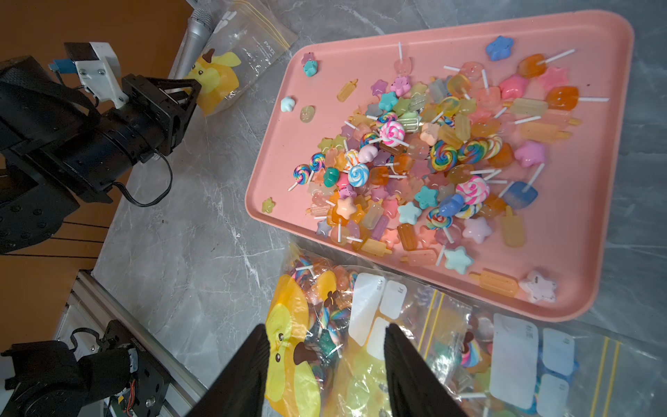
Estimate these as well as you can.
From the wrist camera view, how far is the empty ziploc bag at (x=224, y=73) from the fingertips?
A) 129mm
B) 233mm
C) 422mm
C
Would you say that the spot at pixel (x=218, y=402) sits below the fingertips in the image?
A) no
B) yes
B
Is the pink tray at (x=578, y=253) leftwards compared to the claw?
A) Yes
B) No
B
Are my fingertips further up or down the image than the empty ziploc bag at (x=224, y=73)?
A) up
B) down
B
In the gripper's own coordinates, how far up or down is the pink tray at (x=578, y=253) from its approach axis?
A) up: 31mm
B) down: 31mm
B
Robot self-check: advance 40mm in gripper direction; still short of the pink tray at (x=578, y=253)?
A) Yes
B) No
A
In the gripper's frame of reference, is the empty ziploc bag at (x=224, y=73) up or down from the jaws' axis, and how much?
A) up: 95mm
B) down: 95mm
A
